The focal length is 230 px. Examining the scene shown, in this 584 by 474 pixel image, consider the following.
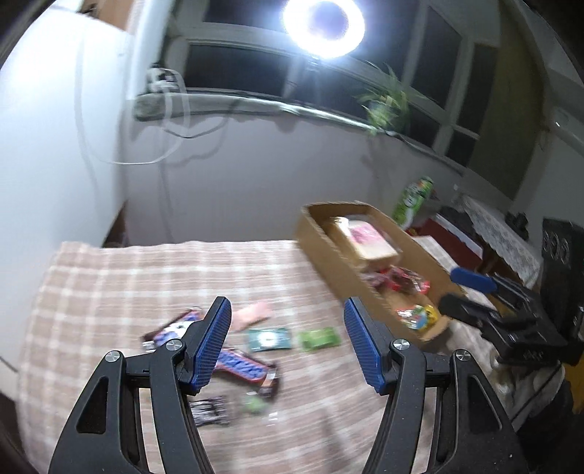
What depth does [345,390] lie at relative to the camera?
0.605ft

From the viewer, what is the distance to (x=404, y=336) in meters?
0.189

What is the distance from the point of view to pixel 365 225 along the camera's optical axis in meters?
0.372

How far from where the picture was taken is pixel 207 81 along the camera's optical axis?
3.246ft

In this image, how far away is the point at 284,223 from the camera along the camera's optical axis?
32.22 inches

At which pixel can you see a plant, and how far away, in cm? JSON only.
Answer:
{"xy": [387, 102], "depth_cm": 59.9}

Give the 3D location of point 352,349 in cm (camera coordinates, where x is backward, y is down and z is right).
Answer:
(-22.7, 12.1, 7.3)

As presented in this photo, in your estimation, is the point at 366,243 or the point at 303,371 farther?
the point at 366,243

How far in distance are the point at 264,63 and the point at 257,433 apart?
149.8 cm

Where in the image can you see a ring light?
(322, 27)

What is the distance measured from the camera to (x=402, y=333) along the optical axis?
0.191 metres

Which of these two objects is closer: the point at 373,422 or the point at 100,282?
the point at 373,422

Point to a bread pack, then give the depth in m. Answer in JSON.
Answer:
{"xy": [364, 239], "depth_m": 0.341}

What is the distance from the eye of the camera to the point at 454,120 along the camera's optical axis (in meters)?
1.480

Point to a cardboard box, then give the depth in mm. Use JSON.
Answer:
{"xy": [321, 255], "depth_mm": 297}

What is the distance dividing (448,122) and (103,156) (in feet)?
8.121

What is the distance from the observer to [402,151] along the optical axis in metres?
0.769

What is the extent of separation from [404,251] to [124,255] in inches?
17.26

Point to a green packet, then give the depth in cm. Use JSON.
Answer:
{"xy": [319, 338], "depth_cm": 22.7}

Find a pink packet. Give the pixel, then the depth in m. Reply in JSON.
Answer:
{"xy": [251, 314], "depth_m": 0.234}

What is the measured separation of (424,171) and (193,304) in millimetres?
1056

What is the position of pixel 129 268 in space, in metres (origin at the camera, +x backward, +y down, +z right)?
(-0.236, 0.034, -0.204)
